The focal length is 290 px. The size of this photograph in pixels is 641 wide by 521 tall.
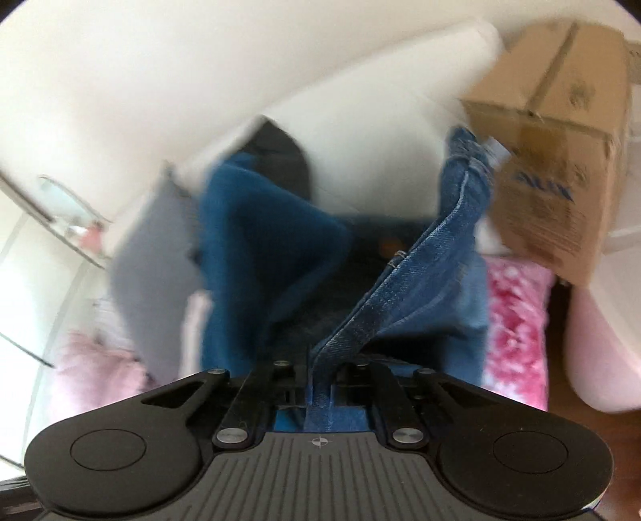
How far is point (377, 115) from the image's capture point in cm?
32.9

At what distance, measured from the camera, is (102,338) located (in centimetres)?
70.9

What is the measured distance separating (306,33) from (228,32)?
0.153m

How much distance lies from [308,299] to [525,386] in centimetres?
28.5

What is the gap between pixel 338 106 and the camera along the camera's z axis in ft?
1.160

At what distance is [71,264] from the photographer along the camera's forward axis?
5.781 ft

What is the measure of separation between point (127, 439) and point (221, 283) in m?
0.166

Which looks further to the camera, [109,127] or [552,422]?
[109,127]

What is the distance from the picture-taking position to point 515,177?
232 mm

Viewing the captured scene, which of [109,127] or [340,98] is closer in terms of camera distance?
[340,98]

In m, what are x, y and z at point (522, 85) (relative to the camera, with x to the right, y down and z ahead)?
(0.183, -0.175, 0.175)

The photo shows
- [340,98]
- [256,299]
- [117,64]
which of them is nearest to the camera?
[256,299]

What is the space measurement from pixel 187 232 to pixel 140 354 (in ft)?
1.252

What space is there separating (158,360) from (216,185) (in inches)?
23.36

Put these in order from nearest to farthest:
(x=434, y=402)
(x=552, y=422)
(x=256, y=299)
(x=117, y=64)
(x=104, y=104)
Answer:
(x=552, y=422) < (x=434, y=402) < (x=256, y=299) < (x=117, y=64) < (x=104, y=104)

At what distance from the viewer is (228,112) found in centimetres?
55.9

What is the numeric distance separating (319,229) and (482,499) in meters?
0.248

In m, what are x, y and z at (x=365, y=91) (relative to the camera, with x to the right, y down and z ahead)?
(0.062, -0.246, 0.327)

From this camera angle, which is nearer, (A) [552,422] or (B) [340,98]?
(A) [552,422]

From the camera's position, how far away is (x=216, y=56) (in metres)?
0.440

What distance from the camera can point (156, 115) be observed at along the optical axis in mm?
596

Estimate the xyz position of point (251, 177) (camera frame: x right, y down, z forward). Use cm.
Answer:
(-5.8, -9.1, 24.8)

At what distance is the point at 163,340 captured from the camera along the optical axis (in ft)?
2.025
